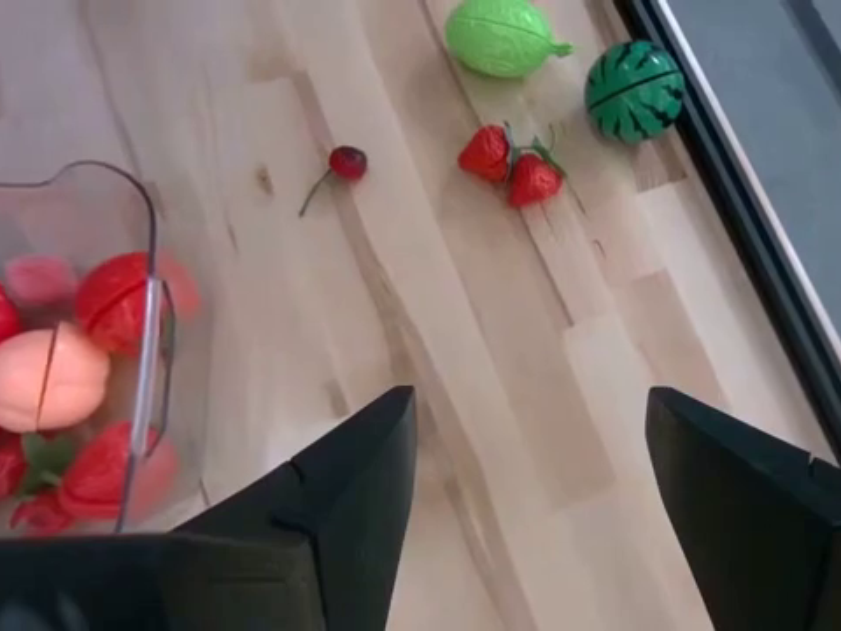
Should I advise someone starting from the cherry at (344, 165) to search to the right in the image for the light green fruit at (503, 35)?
yes

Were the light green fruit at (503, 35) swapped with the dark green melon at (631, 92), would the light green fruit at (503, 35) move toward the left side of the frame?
no

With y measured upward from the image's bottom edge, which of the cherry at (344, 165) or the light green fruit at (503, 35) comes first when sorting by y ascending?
the cherry

